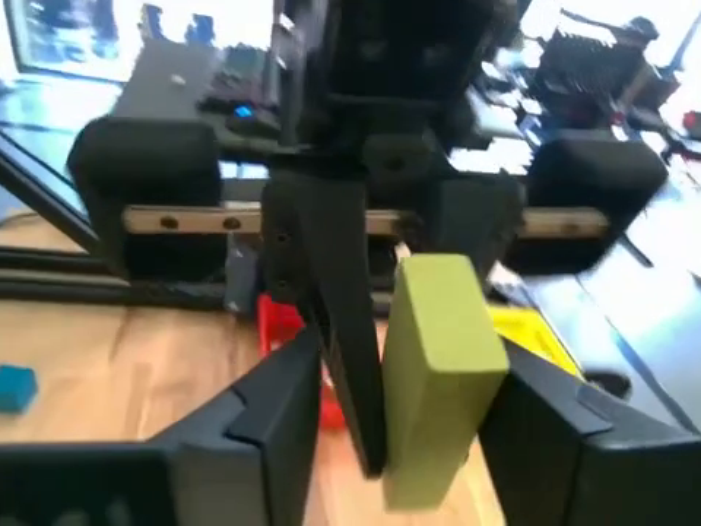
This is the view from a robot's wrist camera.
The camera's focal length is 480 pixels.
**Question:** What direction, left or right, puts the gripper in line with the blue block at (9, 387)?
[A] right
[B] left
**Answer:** B

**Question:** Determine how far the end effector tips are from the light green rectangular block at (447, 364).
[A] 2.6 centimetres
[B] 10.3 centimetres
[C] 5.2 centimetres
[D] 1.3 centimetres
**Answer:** A

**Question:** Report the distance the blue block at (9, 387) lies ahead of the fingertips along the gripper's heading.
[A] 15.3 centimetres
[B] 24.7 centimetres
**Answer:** B

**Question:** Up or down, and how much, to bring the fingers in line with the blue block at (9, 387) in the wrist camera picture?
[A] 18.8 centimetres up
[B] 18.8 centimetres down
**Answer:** B

